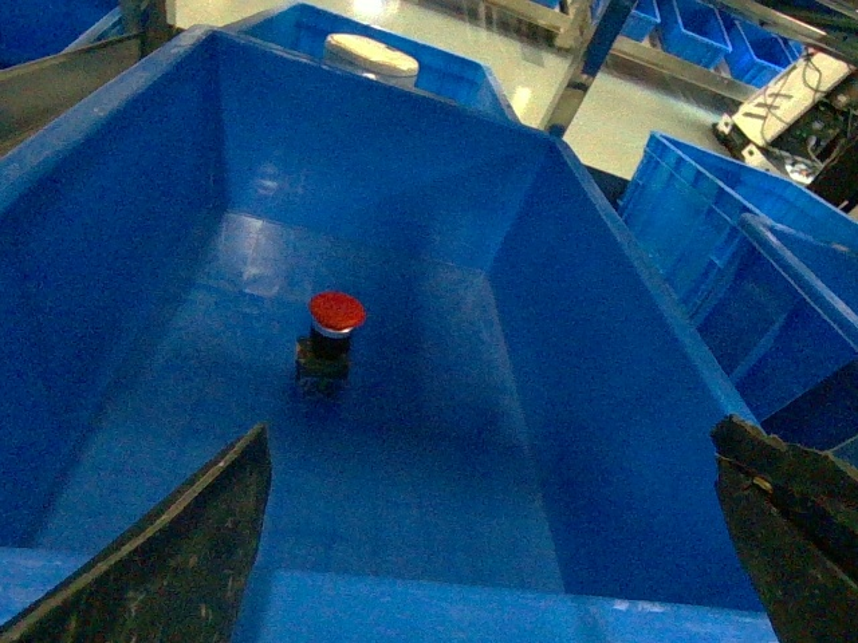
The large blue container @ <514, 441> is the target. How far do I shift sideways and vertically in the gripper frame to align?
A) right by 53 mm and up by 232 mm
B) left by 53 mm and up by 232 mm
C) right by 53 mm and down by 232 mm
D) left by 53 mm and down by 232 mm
C
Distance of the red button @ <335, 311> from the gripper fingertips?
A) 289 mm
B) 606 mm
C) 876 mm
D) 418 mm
A
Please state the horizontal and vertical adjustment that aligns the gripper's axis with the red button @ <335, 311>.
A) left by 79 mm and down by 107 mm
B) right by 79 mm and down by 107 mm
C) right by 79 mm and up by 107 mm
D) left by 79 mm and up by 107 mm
A
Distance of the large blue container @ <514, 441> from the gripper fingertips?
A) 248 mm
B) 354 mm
B
